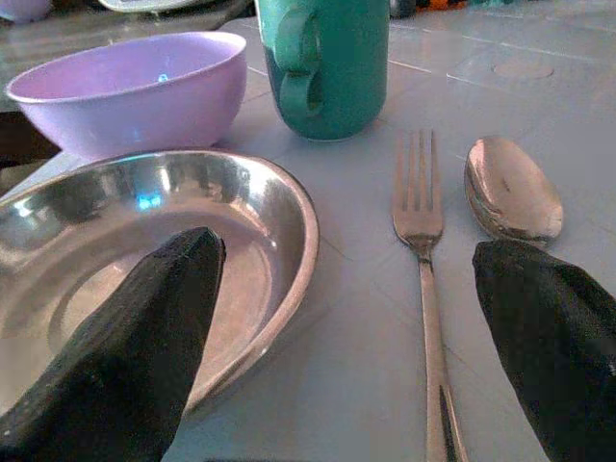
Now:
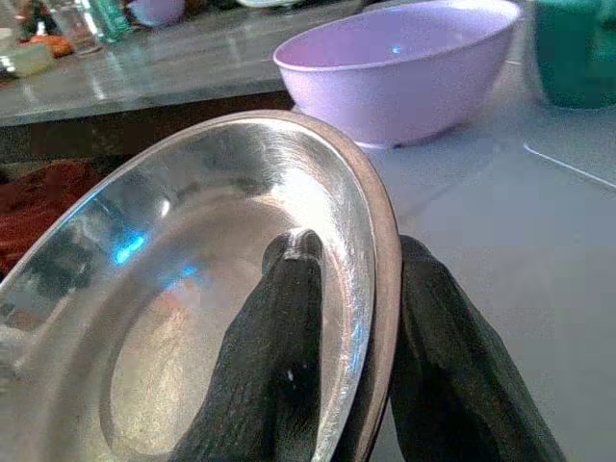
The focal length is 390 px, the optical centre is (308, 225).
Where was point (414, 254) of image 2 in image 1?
on the gripper
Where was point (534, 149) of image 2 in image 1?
hidden
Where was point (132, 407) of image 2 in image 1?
out of view
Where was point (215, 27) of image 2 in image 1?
[81, 28]
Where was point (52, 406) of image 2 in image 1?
out of view
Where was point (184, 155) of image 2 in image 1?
out of view
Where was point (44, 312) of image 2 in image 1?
out of view
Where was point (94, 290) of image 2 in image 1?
out of view
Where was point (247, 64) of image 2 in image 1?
hidden
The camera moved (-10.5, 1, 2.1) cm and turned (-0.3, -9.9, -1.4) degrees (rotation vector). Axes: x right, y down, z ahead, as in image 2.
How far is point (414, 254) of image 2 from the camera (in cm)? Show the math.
In image 1: it moves with the camera, so can't triangulate
Depth by eye ≈ 8.1 cm
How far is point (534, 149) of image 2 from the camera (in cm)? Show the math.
In image 1: hidden, so can't triangulate
Depth by eye ≈ 20.5 cm
